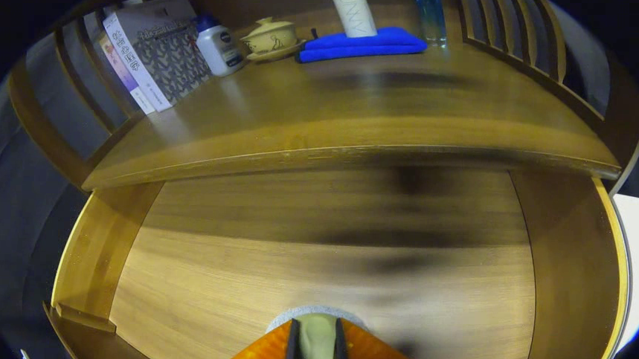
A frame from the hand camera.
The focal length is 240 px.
The countertop @ (352, 122) lies at a distance from pixel (229, 324) of about 8 in.
The 3D distance between the open drawer @ (308, 278) and the bright blue cloth @ (361, 44) comes to 11 in.
The image puts the countertop @ (352, 122) at a depth of 6 in.
Measured from the camera, the bright blue cloth @ (361, 44) is 9 in away.
Pixel (364, 346) appears at a camera distance of 3 in.
The depth at the open drawer @ (308, 278) is 7 in.
In the comparison between pixel (291, 240) and pixel (442, 268), the closer to the camera is pixel (442, 268).
